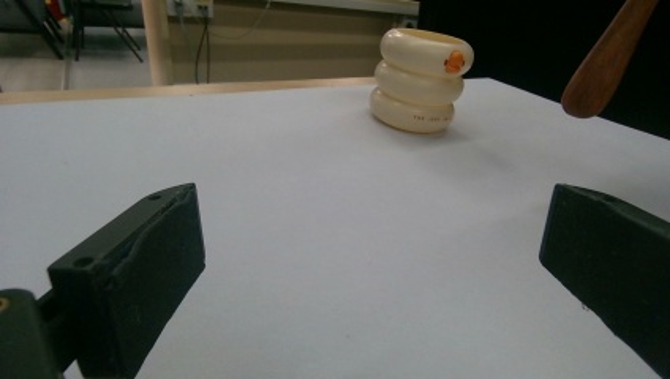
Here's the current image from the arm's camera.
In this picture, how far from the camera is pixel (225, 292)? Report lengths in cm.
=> ~17.8 cm
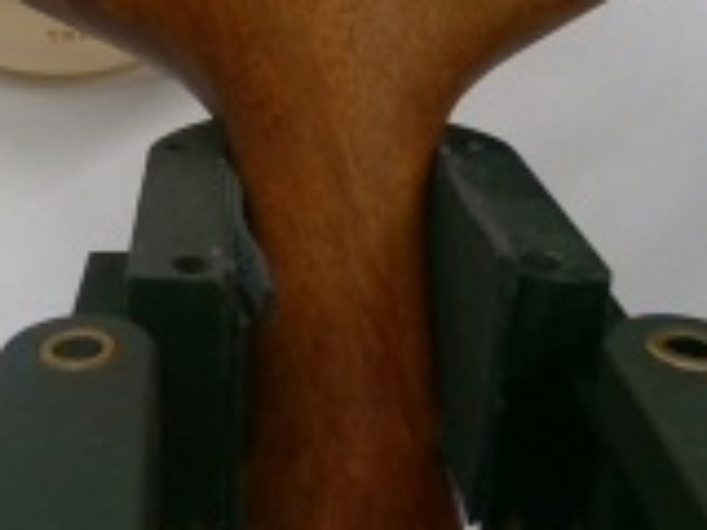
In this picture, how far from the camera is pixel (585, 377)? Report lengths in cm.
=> ~7.7 cm
